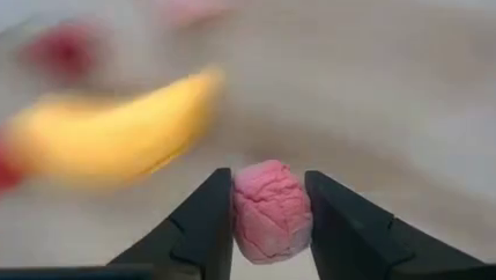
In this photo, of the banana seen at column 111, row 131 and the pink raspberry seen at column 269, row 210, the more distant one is the banana.
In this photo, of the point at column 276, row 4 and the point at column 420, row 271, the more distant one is the point at column 276, row 4.
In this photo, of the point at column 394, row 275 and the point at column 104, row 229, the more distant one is the point at column 104, row 229.
